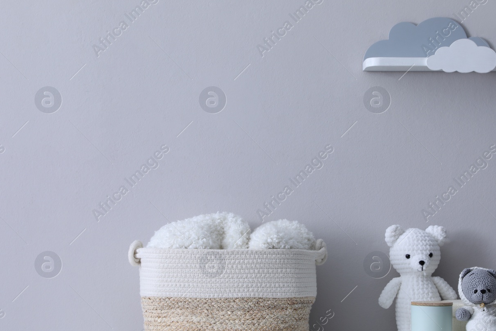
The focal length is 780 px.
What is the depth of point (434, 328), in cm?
145.9
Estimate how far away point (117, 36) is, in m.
1.673
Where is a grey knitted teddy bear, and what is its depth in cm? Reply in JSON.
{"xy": [483, 313], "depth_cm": 150.2}
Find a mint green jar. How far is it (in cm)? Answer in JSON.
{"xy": [432, 327], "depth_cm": 146.0}
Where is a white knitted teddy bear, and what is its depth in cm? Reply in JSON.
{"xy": [413, 272], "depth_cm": 159.9}
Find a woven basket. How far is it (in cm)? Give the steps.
Location: (227, 298)
Edge pixels: (142, 298), (314, 298)
Size in the image = 314 − 142 = 172 px
Real size ≈ 32.5 cm
Depth = focal length × real size / size in the image = 780 × 32.5 / 172 = 147.4 cm
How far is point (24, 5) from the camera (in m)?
1.675
